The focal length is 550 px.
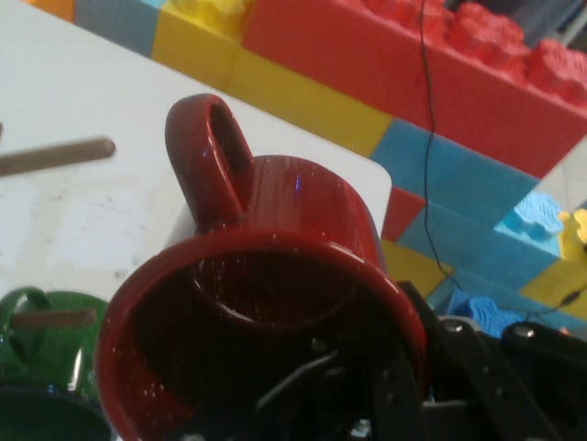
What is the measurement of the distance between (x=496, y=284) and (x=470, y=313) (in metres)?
0.366

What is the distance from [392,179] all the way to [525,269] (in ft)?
1.194

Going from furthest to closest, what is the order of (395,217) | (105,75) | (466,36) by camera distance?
1. (395,217)
2. (466,36)
3. (105,75)

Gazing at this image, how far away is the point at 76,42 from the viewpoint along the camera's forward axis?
2.214ft

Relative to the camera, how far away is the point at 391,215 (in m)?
1.187

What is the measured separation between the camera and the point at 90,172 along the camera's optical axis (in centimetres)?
56.9

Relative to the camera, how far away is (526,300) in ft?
4.192

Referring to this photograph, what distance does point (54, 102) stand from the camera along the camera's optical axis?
60.8 cm

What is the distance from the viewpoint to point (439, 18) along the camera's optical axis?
948mm

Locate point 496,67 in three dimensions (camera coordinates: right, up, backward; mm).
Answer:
(331, 249, -915)

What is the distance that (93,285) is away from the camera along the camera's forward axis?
1.629 ft

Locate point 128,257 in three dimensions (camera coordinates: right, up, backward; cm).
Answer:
(-15.6, -3.6, -52.5)

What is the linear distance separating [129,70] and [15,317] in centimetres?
44.0

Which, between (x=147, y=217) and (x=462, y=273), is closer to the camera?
(x=147, y=217)

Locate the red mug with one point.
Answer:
[274,276]

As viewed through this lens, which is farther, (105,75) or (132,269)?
(105,75)

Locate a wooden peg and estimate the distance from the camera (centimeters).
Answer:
[55,156], 20.7 centimeters

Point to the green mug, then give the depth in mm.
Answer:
[42, 368], 314 mm

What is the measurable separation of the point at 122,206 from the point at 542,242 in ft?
2.992

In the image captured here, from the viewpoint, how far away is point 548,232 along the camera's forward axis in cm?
114.4
